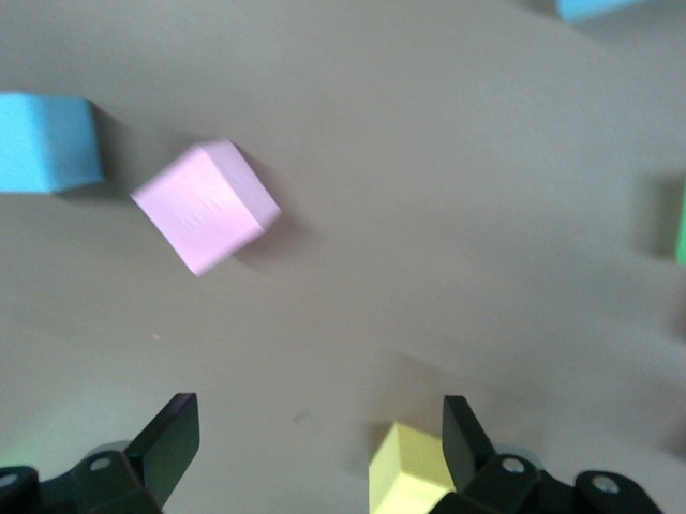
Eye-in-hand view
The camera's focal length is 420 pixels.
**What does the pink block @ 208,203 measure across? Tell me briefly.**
Around 0.08 metres across.

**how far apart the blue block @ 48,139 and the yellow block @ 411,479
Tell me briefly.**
Approximately 0.36 metres.

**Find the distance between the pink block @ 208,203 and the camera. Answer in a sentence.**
That's 0.27 metres.

